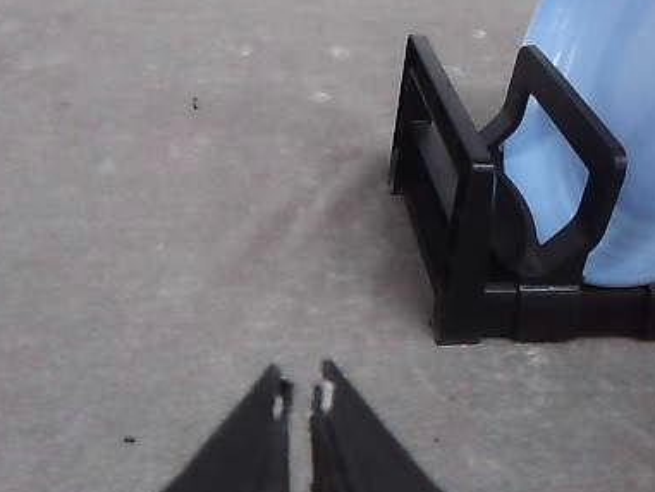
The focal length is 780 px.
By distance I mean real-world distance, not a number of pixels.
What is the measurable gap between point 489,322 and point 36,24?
0.413 m

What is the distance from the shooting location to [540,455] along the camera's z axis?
26.6 cm

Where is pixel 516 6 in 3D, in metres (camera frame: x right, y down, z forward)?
(0.156, -0.199, 0.643)

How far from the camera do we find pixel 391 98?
0.484m

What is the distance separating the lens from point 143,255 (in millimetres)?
339

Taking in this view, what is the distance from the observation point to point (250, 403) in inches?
4.32

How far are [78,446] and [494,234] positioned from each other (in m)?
0.184

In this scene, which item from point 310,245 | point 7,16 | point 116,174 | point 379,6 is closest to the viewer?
point 310,245

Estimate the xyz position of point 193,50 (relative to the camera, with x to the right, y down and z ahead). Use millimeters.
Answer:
(-93, -135, 531)

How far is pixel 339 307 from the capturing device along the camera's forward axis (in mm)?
320

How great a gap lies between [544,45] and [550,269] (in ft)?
0.457

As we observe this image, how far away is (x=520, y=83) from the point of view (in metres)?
0.363

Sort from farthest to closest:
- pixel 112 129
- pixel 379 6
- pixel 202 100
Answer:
pixel 379 6 → pixel 202 100 → pixel 112 129

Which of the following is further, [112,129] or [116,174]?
[112,129]

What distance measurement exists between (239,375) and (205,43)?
32.3 cm

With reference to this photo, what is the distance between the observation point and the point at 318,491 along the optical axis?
0.108m

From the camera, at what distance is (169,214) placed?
14.45 inches

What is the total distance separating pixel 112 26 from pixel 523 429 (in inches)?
16.80

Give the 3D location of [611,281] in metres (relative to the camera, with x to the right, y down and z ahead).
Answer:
(0.103, 0.013, 0.290)

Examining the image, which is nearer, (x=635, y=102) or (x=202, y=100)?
(x=635, y=102)

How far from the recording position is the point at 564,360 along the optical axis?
0.303 m

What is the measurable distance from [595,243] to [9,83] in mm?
359

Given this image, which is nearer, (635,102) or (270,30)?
(635,102)
